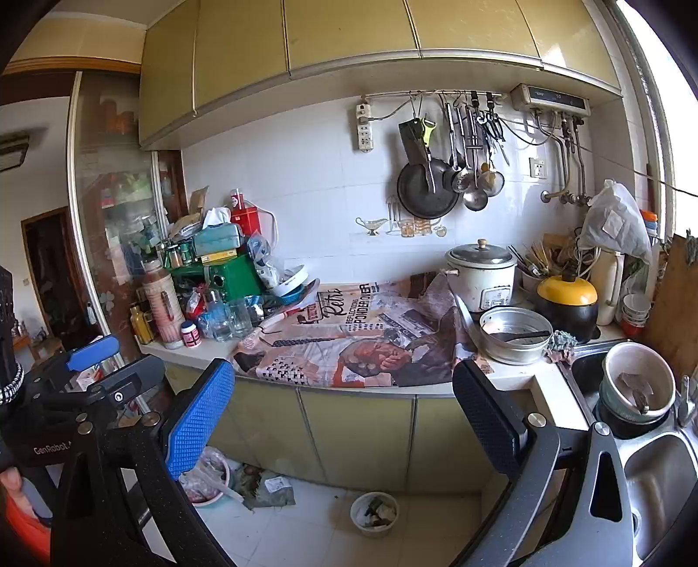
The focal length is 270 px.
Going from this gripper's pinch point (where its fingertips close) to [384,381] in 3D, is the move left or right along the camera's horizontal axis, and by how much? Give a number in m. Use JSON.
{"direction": "right", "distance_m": 0.102}

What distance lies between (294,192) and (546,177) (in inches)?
41.82

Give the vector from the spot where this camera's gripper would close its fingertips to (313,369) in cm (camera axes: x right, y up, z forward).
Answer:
(-7.4, -17.8, 55.8)

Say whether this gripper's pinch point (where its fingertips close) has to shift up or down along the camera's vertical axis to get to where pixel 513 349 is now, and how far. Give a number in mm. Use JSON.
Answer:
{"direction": "down", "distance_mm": 113}

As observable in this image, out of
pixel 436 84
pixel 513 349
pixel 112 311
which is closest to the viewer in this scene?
pixel 513 349

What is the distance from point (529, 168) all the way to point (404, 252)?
0.645m

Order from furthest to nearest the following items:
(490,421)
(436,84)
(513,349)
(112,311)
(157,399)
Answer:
1. (157,399)
2. (112,311)
3. (436,84)
4. (513,349)
5. (490,421)

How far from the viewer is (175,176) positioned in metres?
1.162

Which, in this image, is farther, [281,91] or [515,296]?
[515,296]

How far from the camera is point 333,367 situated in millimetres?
686

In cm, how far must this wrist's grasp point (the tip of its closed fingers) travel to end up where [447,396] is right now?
59.9

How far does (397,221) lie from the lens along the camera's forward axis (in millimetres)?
1018

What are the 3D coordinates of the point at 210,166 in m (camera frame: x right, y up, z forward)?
(-0.638, 0.594, 1.108)

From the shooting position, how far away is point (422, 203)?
0.909 meters

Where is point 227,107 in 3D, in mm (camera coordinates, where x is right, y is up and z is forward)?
(-410, 649, 743)

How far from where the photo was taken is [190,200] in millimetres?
1195

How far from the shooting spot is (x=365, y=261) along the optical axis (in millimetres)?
1109

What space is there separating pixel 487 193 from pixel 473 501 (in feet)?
3.996

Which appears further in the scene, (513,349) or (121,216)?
(121,216)

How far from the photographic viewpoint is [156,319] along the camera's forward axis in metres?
0.801

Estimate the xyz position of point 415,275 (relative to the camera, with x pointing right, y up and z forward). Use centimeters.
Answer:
(30.4, 5.2, 107.8)

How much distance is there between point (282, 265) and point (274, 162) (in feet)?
1.500

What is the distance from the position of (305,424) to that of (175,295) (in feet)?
2.092

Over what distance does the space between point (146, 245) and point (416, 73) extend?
133.4 centimetres

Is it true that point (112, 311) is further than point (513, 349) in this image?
Yes

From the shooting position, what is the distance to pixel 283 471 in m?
0.982

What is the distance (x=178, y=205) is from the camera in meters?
1.219
